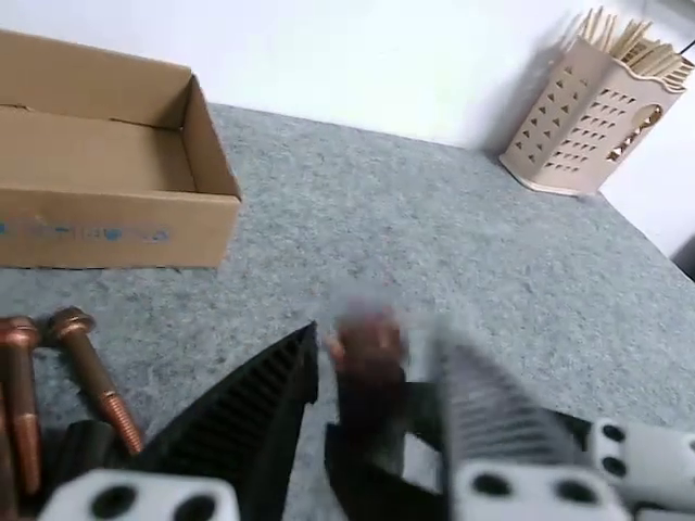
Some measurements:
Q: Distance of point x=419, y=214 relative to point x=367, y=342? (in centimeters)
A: Roughly 33.3cm.
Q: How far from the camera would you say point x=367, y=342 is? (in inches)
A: I'd say 4.7in.
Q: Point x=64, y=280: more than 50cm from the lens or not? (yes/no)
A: No.
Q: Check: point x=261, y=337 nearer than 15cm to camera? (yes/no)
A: No.
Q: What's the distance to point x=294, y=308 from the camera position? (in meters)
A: It's roughly 0.291m from the lens.
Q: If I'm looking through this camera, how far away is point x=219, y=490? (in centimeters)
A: Roughly 7.3cm from the viewpoint.
